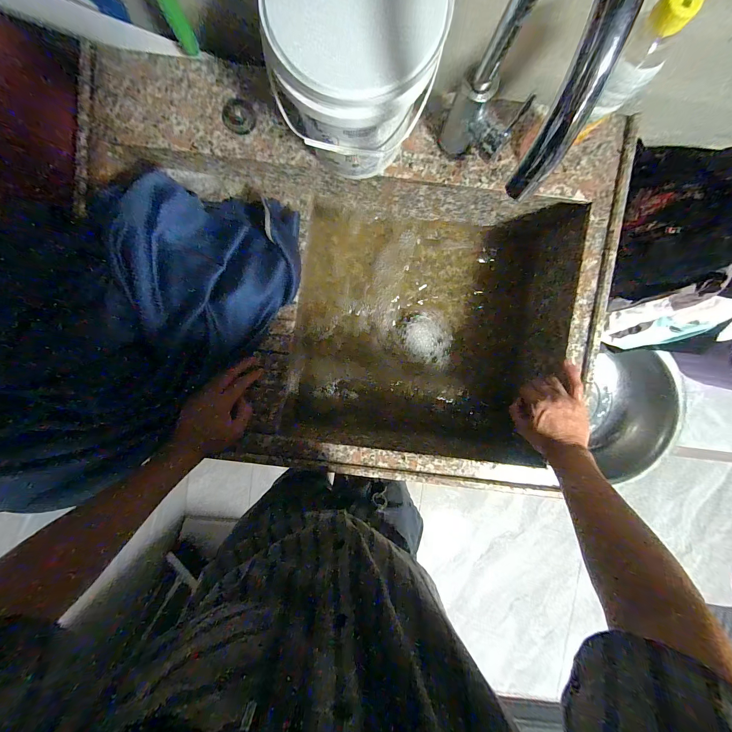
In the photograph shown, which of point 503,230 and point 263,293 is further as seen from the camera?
point 503,230

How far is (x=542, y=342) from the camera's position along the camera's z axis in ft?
2.005

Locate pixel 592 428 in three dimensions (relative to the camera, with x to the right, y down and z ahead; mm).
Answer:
(663, 183, 916)

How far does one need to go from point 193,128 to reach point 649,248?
743 millimetres

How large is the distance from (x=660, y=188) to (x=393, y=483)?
694mm

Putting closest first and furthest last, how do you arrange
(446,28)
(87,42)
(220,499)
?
(446,28)
(87,42)
(220,499)

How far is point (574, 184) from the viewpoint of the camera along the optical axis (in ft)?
1.571

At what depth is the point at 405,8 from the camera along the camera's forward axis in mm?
282

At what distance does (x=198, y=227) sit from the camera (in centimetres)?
50.1

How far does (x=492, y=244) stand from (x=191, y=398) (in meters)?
0.639

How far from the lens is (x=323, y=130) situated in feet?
1.205

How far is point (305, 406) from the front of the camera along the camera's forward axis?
0.632m

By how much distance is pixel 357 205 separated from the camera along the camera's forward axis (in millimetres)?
625

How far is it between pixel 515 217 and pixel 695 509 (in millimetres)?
1708

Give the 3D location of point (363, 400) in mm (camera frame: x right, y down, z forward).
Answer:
(-6, 71, 652)

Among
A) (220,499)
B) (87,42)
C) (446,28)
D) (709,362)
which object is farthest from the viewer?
(220,499)

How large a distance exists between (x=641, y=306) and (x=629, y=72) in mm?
364

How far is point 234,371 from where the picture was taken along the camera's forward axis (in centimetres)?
50.2

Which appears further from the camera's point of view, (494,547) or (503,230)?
(494,547)

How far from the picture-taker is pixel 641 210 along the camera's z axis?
527 millimetres

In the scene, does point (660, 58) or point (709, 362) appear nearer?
point (660, 58)

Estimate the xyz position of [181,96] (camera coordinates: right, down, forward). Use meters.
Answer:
(-0.275, -0.401, 0.466)

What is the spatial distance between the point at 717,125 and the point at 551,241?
0.275 metres
